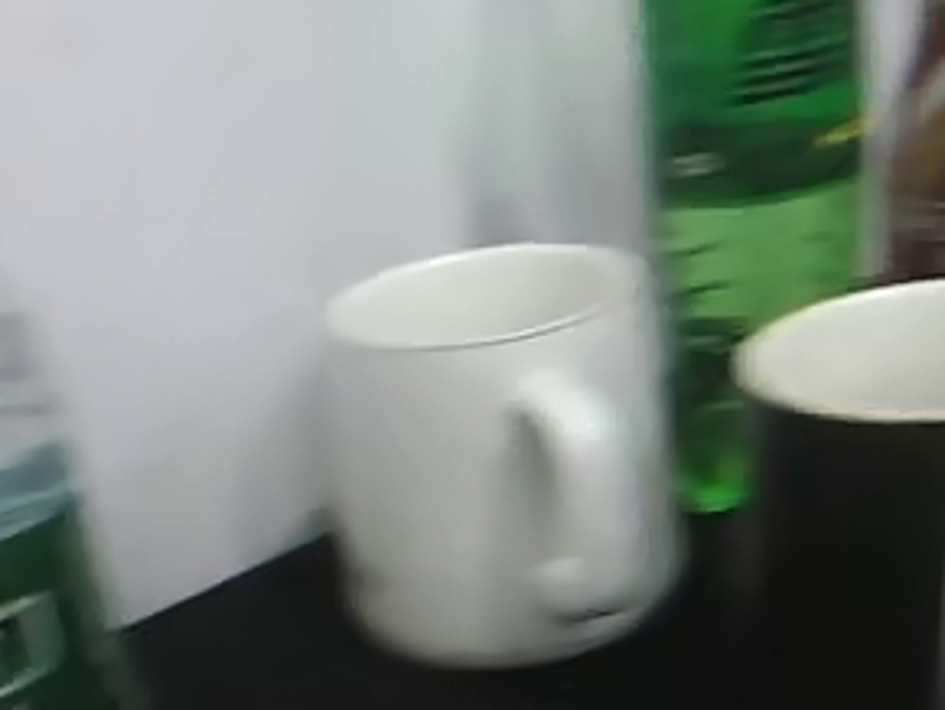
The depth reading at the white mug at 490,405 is 0.37 m.
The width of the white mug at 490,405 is 0.09 m.
